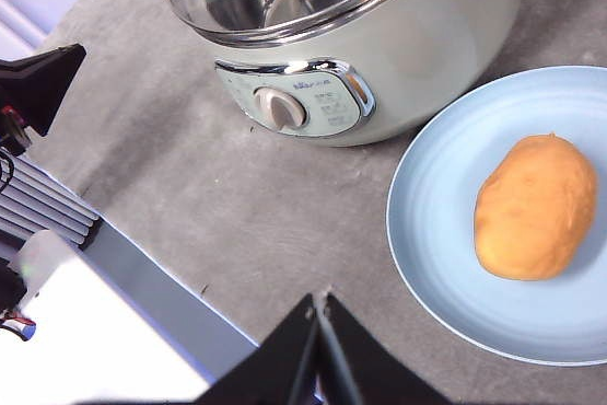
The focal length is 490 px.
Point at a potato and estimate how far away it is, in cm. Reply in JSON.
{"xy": [537, 206], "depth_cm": 26.9}
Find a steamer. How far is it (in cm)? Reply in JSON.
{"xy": [398, 70], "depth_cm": 32.1}
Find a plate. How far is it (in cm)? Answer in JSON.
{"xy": [453, 159], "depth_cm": 36.1}
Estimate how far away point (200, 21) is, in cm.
34.9
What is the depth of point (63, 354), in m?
0.445
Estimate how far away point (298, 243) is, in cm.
39.6
